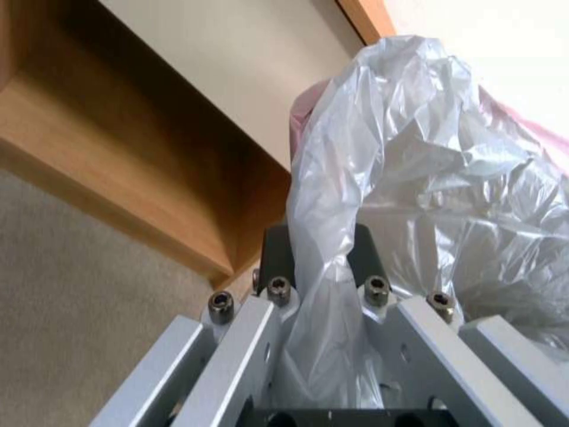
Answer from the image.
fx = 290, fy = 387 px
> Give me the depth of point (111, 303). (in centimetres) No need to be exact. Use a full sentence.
The camera is separated from point (111, 303) by 43 centimetres.
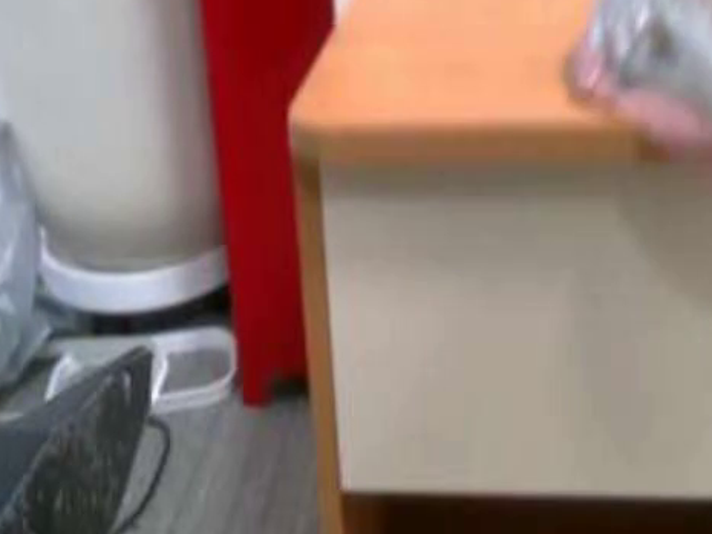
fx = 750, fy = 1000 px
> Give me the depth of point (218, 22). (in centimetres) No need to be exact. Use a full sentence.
The camera is separated from point (218, 22) by 83 centimetres.
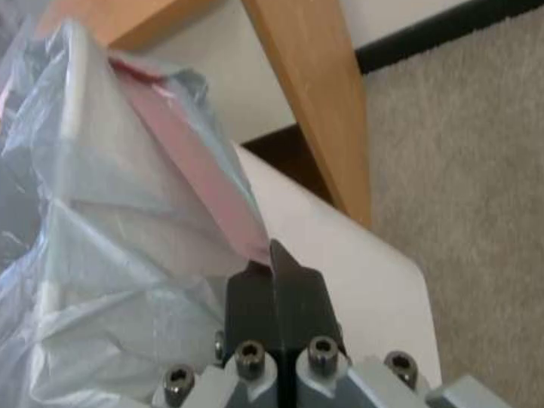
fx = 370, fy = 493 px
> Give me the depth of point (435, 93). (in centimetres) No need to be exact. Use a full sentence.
The camera is separated from point (435, 93) by 73 centimetres.
